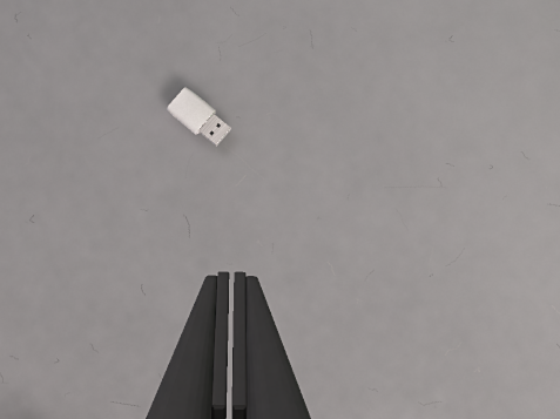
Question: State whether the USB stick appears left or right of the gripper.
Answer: left

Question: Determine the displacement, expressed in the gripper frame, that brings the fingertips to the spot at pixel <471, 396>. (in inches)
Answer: right by 4.5, down by 7.0 and forward by 5.8

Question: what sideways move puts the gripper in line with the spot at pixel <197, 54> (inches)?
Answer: left by 0.8

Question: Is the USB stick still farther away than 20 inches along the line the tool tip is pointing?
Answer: No.

